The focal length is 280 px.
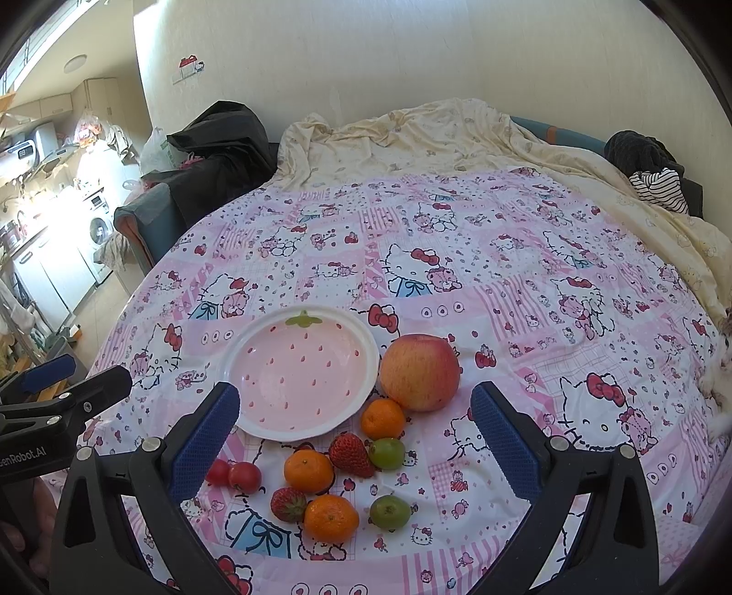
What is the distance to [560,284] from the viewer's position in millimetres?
348

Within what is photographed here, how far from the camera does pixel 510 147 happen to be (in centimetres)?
96.1

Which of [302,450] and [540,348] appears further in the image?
[540,348]

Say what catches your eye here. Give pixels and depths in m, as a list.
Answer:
- plate [256,414]: 0.288 m
- apple [420,371]: 0.245 m

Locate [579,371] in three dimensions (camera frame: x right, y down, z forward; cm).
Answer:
(25.7, 7.7, 23.9)

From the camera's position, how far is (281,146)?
1.23 metres

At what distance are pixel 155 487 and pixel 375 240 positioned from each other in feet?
1.68

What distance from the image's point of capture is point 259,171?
3.680 ft

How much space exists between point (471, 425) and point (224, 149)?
128.0 cm

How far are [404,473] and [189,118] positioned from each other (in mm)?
1883

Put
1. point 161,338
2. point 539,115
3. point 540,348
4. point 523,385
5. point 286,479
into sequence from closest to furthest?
point 286,479 → point 523,385 → point 540,348 → point 161,338 → point 539,115

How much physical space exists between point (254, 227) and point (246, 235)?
4.8 centimetres

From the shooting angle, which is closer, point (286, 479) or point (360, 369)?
point (286, 479)

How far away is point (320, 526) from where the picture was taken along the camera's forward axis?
162 mm

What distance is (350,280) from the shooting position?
0.45m

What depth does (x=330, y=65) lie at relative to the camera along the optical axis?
1137 mm

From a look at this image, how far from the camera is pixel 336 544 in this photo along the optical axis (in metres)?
0.17

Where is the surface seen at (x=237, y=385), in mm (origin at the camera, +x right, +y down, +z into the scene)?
(-144, 100, 318)
